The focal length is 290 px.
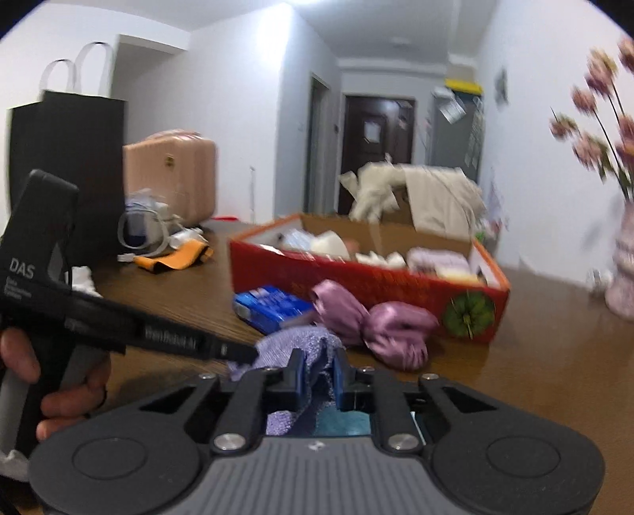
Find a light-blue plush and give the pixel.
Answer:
(340, 424)

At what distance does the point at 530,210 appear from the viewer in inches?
46.73

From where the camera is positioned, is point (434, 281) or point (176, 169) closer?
point (434, 281)

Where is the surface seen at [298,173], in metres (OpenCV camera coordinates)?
(-0.244, -1.310, 3.276)

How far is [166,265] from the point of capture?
0.452 metres

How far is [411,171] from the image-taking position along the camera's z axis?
42.19 inches

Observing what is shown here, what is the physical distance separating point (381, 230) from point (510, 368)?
32.5cm

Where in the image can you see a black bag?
(67, 158)

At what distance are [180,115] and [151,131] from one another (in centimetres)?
53.9

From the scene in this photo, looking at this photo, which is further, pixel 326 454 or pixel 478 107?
pixel 478 107

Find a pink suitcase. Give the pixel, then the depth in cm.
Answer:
(170, 178), 57.6 cm

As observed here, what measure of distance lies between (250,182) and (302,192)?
86.2 cm

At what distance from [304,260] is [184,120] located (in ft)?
11.311

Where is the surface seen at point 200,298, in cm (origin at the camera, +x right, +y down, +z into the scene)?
(-15.1, 1.7, 35.6)

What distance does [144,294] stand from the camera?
351 millimetres

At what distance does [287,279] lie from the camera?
33.4 cm

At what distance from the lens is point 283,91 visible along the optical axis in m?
2.437

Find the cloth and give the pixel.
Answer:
(300,344)

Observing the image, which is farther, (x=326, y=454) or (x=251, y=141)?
(x=251, y=141)

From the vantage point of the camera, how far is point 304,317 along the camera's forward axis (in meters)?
0.289

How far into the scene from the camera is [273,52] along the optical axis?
2218 millimetres
